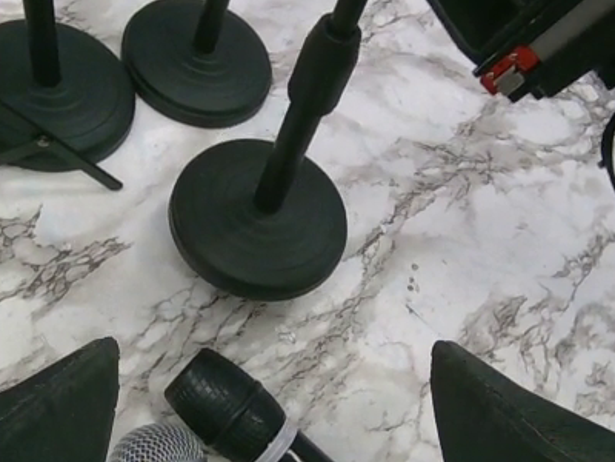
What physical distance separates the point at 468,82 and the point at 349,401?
338 millimetres

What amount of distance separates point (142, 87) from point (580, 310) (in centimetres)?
38.8

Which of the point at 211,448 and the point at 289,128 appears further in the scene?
the point at 211,448

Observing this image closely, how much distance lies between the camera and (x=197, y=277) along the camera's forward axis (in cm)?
38.7

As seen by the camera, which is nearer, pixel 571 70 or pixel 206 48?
pixel 571 70

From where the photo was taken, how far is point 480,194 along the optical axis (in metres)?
0.517

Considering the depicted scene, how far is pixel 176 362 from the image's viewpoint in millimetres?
357

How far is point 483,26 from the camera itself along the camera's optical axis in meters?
0.203

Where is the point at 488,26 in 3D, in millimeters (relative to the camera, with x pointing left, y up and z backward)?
(-59, 66, -202)

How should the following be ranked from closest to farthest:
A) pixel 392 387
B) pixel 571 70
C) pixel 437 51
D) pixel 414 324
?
1. pixel 571 70
2. pixel 392 387
3. pixel 414 324
4. pixel 437 51

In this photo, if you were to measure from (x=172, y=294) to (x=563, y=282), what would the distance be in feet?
1.074

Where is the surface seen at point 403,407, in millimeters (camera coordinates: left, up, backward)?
(-65, -119, -399)

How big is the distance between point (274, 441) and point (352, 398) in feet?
0.285

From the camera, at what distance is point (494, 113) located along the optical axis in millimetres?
573

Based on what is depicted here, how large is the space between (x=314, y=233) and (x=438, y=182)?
17.1cm

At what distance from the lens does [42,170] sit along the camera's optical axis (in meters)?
0.378

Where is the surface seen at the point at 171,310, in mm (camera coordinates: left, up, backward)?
(85, -49, -371)

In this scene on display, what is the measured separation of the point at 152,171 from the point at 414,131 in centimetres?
22.9

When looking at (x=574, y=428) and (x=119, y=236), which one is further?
(x=119, y=236)

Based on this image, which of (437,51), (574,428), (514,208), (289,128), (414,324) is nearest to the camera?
(574,428)

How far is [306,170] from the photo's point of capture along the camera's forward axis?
397 mm

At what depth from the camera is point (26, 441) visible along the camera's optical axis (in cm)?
9.5

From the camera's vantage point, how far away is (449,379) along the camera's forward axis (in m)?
0.129
